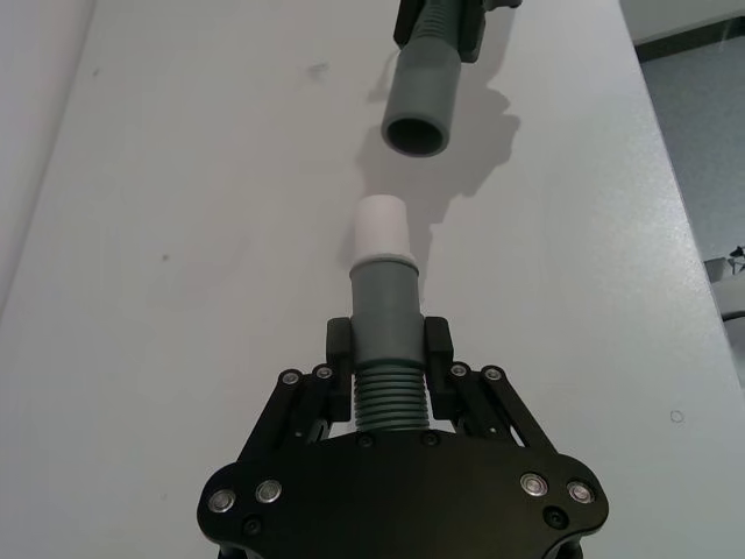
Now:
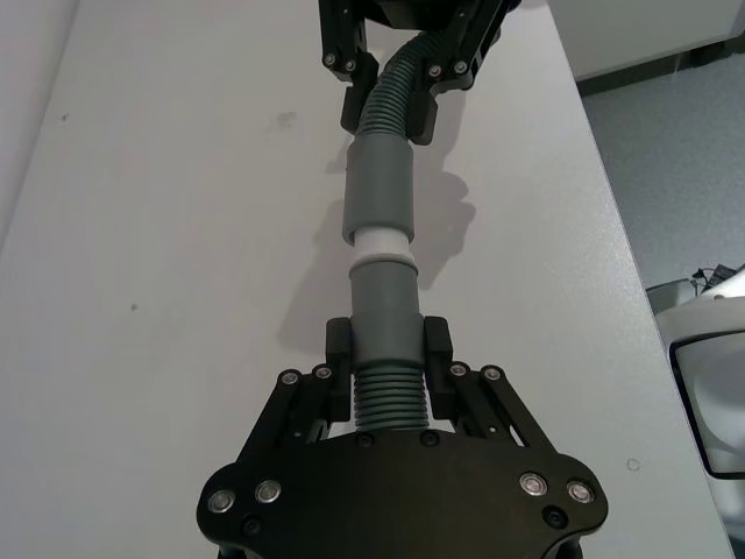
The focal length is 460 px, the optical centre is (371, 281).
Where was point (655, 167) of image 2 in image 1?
[695, 142]
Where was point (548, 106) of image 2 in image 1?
[595, 55]
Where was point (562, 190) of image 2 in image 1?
[607, 140]
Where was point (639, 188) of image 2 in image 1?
[676, 164]
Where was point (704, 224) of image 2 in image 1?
out of view
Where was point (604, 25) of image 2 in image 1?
out of view
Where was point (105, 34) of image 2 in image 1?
out of view
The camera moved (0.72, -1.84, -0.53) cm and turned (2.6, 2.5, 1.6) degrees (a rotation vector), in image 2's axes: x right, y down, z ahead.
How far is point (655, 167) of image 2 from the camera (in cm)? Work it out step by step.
Match in image 1: (695, 142)
Lens distortion: small
Corrected for the turn = (695, 142) rotated by (-2.6, -2.5, -1.6) degrees = (659, 160)
Shift in y = 160 - 167 = -7 px, too small to triangulate
Estimated depth ≈ 130.2 cm
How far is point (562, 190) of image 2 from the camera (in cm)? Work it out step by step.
Match in image 1: (607, 140)
Lens distortion: small
Corrected for the turn = (607, 140) rotated by (-2.6, -2.5, -1.6) degrees = (576, 159)
Shift in y = 159 - 190 = -31 px
Pixels from centre = 159 - 281 = -122 px
Depth = (focal length × move down - pixels from centre × move ahead) / shift = (460 × (-1.84) - (-122) × (-0.53)) / (-31) = (-846.4 - 64.66) / (-31) = -911.06 / (-31) = 29.4 cm
